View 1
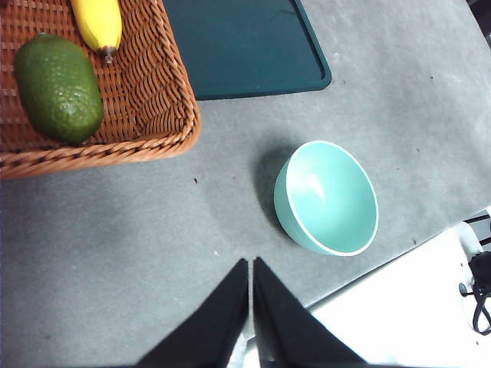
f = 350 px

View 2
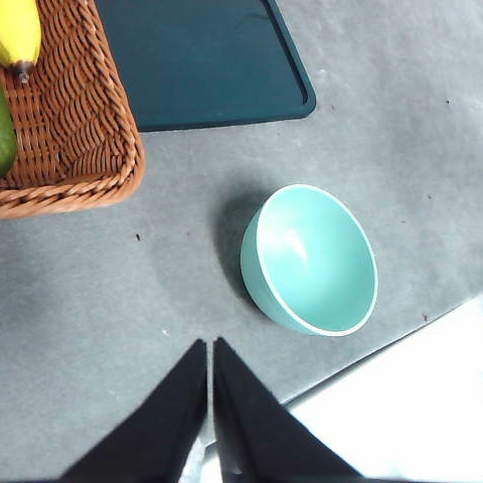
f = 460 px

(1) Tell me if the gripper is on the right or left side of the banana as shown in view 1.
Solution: right
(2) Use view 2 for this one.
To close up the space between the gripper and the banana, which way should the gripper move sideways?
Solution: left
